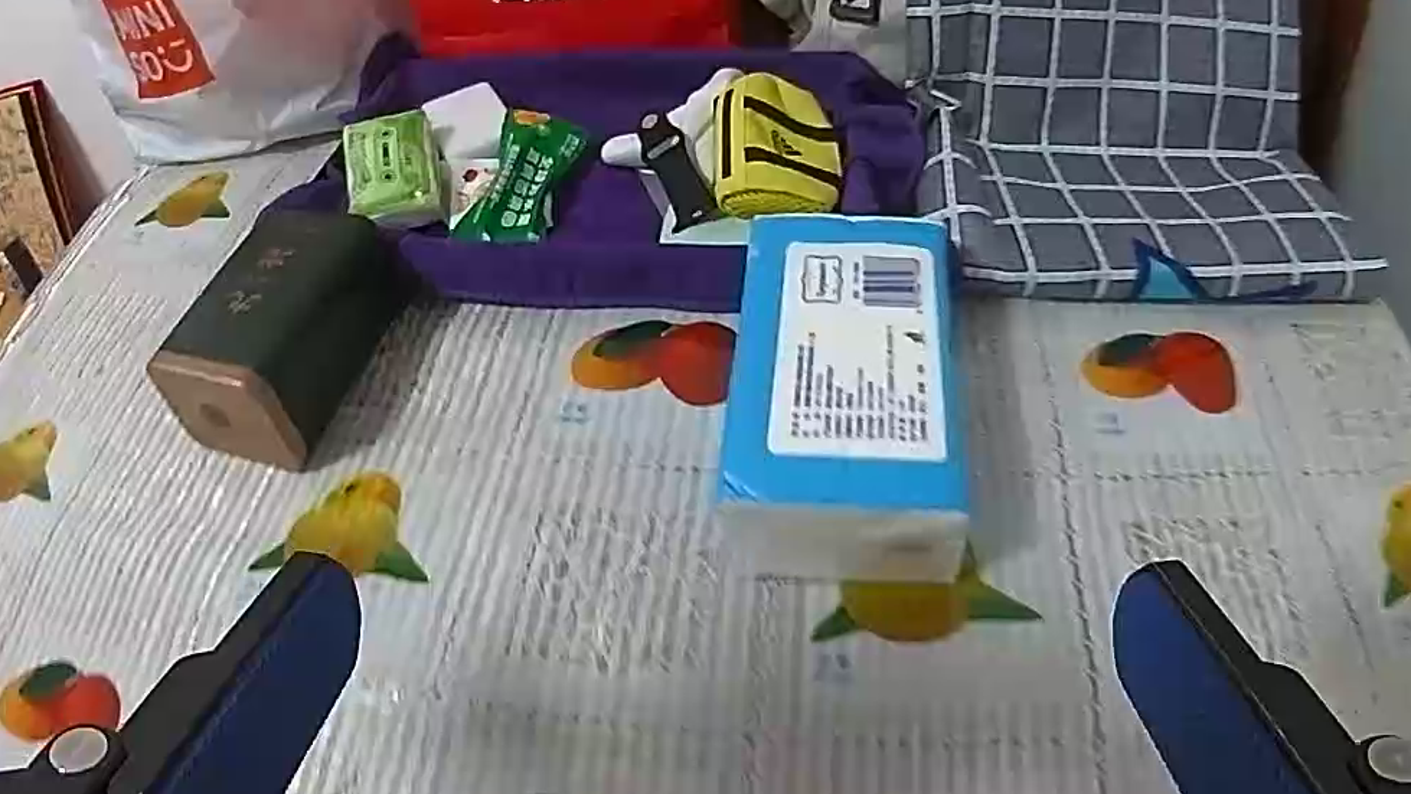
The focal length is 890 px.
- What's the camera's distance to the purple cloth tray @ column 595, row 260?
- About 44 centimeters from the camera.
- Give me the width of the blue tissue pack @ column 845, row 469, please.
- 9 centimeters, roughly.
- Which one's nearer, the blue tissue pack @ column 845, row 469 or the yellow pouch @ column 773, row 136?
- The closer one is the blue tissue pack.
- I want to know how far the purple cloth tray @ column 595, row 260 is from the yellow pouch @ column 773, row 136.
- Best guess: 12 centimeters.
